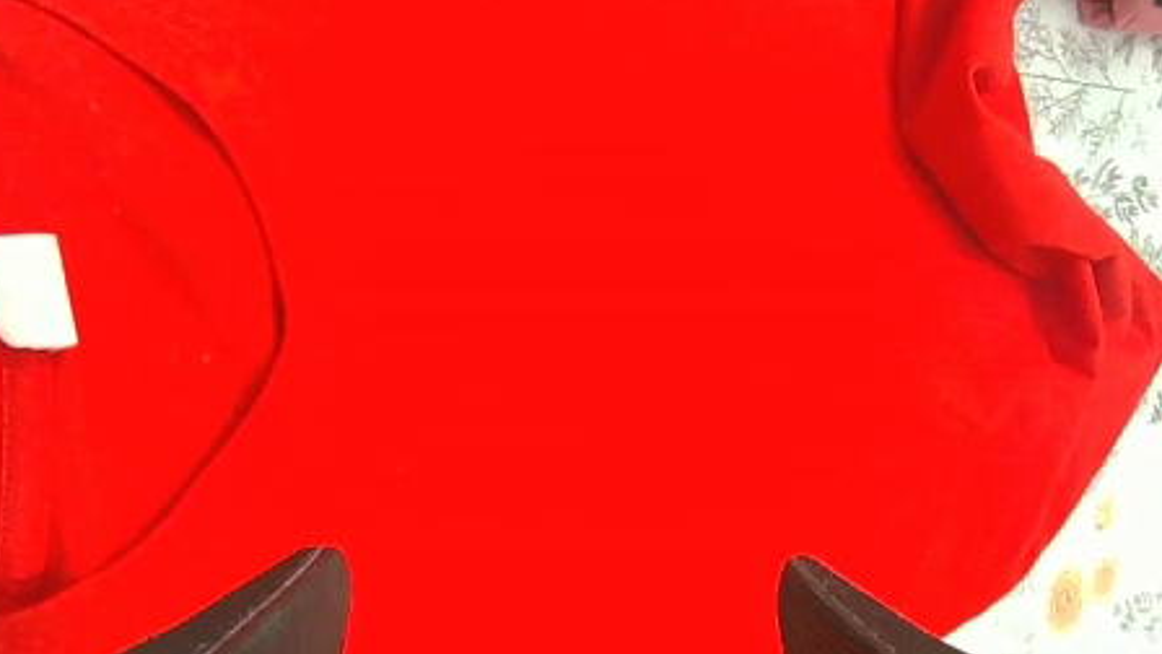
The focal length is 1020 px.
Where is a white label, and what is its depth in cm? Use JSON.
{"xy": [22, 266], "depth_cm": 23.0}
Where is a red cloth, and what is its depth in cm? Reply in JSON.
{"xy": [564, 224], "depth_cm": 32.7}
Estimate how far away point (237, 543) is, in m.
0.27
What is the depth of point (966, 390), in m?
0.46
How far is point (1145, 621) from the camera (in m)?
0.60
